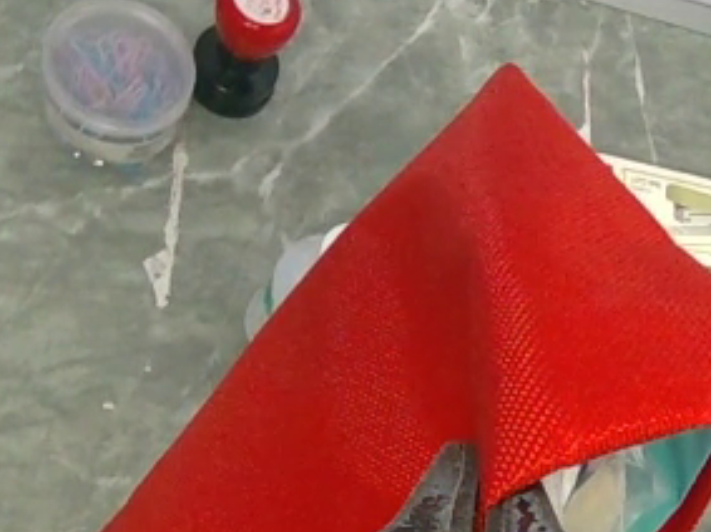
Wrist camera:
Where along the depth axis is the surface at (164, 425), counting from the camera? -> 0.45 meters
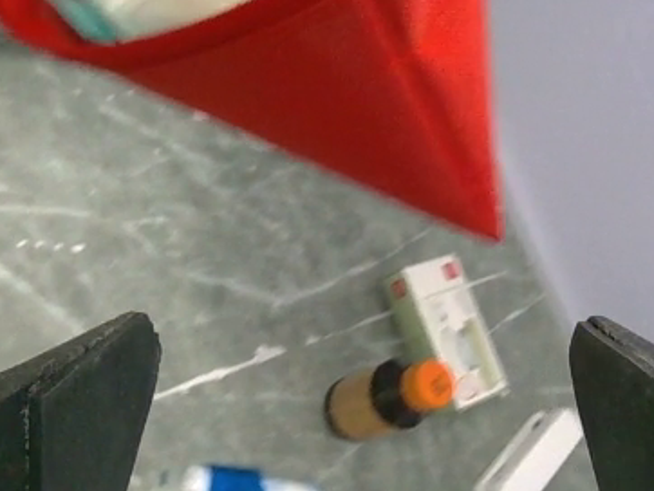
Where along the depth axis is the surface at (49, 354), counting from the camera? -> 0.12 meters
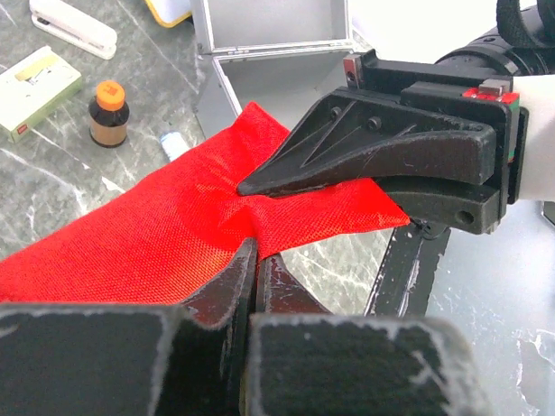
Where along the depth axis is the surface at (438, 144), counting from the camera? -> 0.14 meters
